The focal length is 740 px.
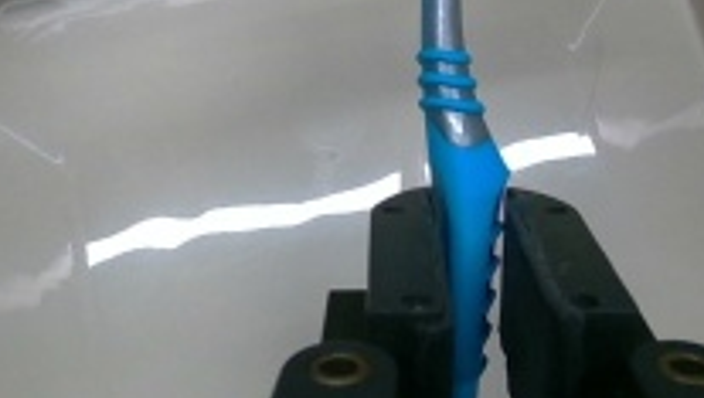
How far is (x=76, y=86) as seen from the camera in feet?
0.532

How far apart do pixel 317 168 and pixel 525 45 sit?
0.175ft

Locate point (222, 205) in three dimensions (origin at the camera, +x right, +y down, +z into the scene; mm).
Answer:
(-26, 1, 155)

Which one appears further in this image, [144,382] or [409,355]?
[144,382]

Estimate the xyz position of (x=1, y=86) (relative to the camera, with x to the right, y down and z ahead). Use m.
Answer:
(-0.075, -0.024, 0.163)

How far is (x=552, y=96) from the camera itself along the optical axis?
0.519ft

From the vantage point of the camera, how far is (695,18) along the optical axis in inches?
6.32

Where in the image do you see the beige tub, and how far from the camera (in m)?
(198, 158), 0.158 m

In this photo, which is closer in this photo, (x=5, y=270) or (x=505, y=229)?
(x=505, y=229)

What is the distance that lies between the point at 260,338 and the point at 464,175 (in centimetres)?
7.6

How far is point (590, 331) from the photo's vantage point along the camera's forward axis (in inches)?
2.70

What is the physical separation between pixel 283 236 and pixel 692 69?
0.097 meters

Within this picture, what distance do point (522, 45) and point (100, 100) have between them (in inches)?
3.63

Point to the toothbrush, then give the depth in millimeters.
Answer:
(457, 158), 88 millimeters

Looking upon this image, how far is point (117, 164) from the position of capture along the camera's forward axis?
0.158 meters

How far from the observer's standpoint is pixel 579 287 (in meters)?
0.073

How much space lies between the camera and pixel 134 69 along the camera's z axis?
16.2 cm

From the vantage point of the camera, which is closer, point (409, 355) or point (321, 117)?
point (409, 355)

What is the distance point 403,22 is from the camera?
163 millimetres
